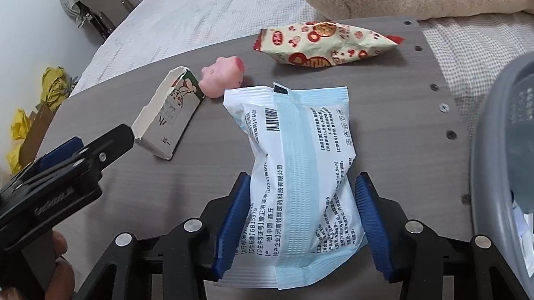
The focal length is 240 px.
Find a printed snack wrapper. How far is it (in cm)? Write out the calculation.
Position in the image: (329, 44)
Opposite edges: (327, 21), (327, 67)
Size in pixels = 67 − 21 = 46 px
Actual size ≈ 4.1 cm
Depth = focal length × actual size ÷ size in pixels = 240 × 4.1 ÷ 46 = 21.4 cm
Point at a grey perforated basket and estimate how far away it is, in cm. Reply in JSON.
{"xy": [499, 170], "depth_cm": 10.1}
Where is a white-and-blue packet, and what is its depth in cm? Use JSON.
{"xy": [298, 166], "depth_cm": 10.1}
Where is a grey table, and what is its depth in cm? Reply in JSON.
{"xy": [385, 107], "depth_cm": 17.7}
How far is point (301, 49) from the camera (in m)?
0.201
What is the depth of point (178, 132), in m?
0.202
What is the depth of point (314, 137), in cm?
10.9
